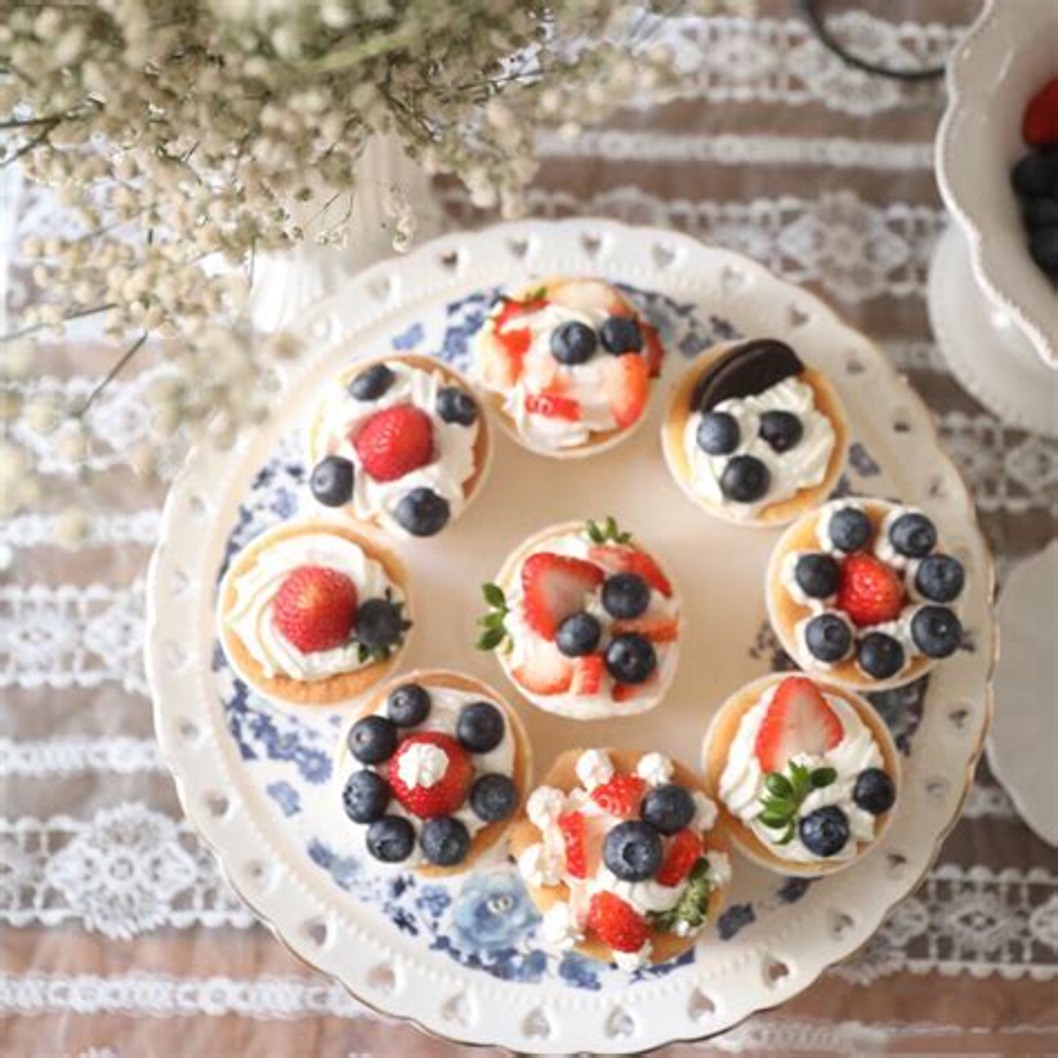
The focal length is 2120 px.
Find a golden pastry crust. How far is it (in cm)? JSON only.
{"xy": [561, 891], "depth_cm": 60.9}
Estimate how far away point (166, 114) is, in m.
0.494
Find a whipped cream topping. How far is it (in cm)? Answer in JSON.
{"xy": [838, 793], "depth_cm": 60.5}
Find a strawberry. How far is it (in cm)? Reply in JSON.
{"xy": [795, 724], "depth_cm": 60.6}
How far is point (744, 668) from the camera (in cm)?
64.2
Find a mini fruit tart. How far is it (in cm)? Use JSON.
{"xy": [621, 855], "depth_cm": 58.9}
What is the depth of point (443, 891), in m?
0.625
